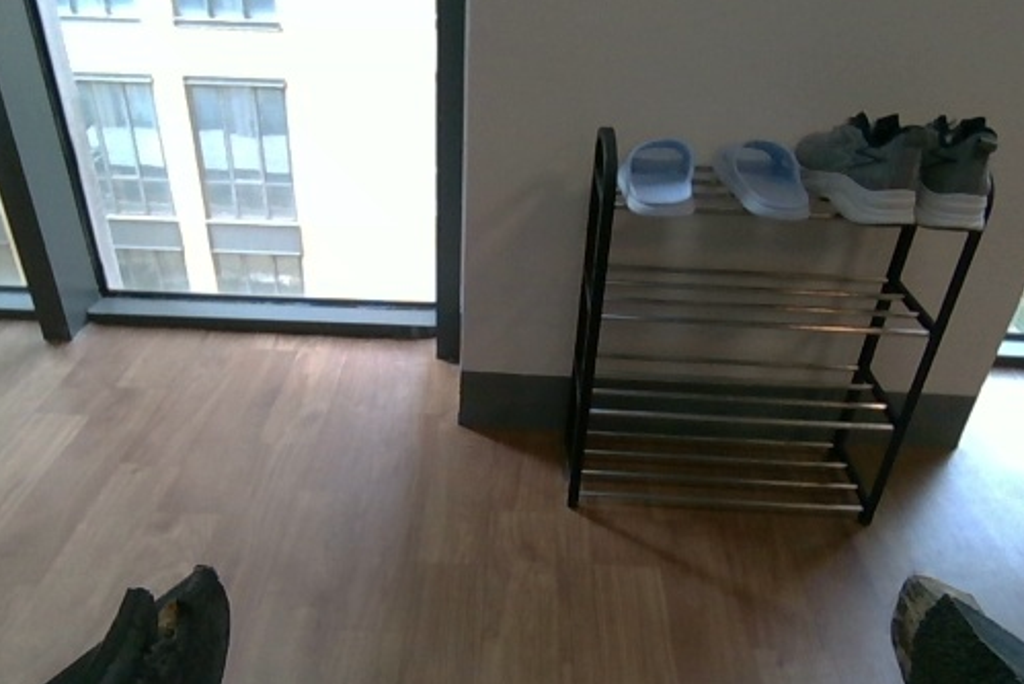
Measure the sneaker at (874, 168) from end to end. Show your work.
Actual size ≈ 16.1 cm
Edge pixels: (796, 148), (917, 180)
Size in pixels = √((917 − 796)² + (180 − 148)²) = 125 px
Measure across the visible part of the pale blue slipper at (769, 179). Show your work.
Actual size ≈ 9.9 cm
Edge pixels: (721, 179), (799, 179)
Size in pixels = 799 − 721 = 78 px
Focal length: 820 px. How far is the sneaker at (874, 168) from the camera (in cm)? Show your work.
Depth = focal length × actual size ÷ size in pixels = 820 × 16.1 ÷ 125 = 105.6 cm
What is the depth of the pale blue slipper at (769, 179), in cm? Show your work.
Depth = focal length × actual size ÷ size in pixels = 820 × 9.9 ÷ 78 = 104.1 cm
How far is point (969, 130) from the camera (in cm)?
94.5
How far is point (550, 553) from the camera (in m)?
1.134
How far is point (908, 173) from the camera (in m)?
0.988
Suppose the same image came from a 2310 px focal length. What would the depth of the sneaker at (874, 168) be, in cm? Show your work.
Depth = focal length × actual size ÷ size in pixels = 2310 × 16.1 ÷ 125 = 297.5 cm
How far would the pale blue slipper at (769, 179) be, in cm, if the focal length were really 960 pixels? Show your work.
Depth = focal length × actual size ÷ size in pixels = 960 × 9.9 ÷ 78 = 121.8 cm
